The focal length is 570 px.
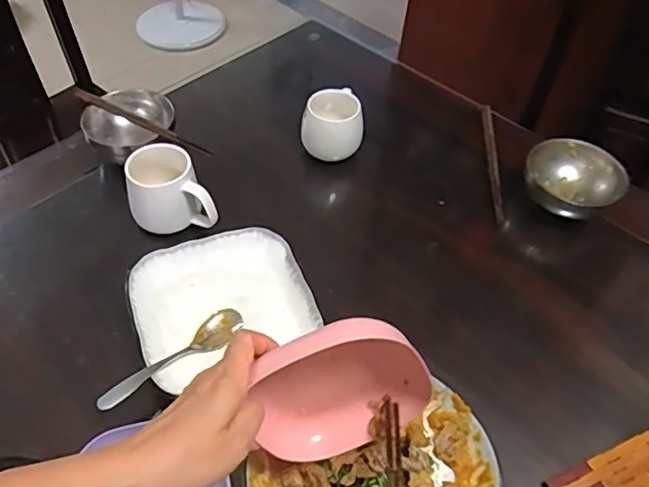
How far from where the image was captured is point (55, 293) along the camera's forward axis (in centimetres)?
67.2

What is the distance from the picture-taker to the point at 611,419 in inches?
24.08

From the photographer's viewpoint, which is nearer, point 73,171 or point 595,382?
point 595,382

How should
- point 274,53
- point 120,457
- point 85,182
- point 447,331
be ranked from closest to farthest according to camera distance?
point 120,457 → point 447,331 → point 85,182 → point 274,53

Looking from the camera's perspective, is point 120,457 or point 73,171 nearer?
point 120,457

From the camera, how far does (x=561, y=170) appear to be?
814mm

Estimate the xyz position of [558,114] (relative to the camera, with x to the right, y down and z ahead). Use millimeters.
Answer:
(567, -316, 1426)

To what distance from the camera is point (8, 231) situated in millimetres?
720

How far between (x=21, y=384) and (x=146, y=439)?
1.063 ft

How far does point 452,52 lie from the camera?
169.8 centimetres

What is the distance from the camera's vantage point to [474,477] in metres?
0.529

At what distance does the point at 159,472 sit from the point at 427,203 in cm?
55.1

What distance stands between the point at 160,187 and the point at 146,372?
229 millimetres

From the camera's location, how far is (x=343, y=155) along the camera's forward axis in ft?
2.748

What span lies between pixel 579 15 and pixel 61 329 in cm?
121.6

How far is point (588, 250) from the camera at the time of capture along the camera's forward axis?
0.798 metres

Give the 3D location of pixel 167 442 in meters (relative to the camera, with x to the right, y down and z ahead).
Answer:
(-0.099, 0.126, 0.351)

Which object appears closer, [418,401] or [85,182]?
[418,401]

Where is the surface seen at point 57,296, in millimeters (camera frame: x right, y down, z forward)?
(-326, 64, 670)

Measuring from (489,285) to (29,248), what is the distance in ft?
1.928

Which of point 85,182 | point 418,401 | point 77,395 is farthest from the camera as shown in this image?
point 85,182

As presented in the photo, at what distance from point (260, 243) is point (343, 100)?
0.264 m

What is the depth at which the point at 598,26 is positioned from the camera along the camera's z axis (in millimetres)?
1263
